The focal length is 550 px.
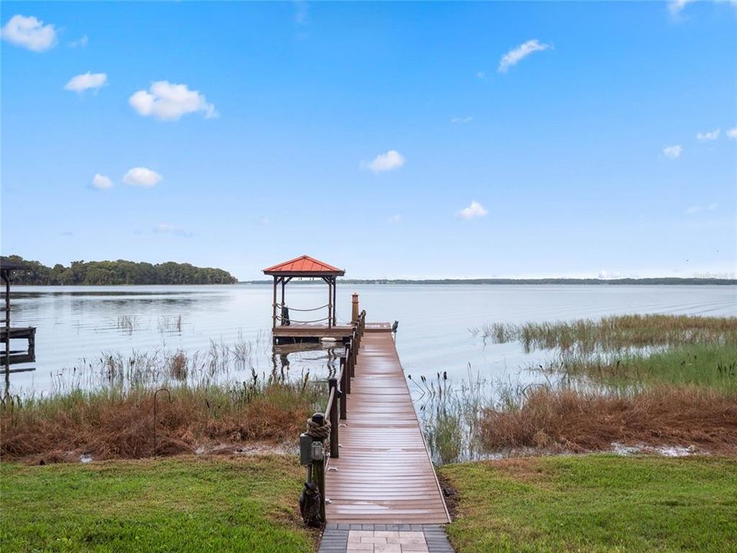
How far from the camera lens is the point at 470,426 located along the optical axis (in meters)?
11.3

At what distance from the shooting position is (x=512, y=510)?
6109 mm

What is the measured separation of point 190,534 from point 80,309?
57.1m

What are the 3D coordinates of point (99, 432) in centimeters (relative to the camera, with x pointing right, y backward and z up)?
(-493, -1001, -285)

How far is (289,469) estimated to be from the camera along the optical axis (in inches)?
310

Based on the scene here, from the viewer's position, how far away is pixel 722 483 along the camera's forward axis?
23.0ft

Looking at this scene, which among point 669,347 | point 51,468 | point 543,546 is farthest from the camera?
point 669,347

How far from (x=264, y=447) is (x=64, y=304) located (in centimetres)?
6332

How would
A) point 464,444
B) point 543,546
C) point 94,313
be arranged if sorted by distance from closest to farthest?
point 543,546 < point 464,444 < point 94,313

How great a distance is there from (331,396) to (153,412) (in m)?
4.11

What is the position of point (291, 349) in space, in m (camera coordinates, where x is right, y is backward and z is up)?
(-3.49, -24.70, -3.32)

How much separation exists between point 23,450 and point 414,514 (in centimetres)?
725

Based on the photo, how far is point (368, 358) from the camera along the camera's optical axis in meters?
18.2

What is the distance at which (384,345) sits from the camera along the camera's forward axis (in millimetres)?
21844

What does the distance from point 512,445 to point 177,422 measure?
6493mm

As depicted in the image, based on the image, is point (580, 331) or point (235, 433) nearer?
point (235, 433)

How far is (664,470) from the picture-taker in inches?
299

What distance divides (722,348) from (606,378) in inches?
229

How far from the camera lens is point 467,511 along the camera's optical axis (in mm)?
6227

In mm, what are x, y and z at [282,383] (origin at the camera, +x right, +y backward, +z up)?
(-2234, -14242, -2794)

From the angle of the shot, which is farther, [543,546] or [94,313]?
[94,313]

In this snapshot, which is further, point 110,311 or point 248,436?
point 110,311

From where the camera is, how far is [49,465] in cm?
823
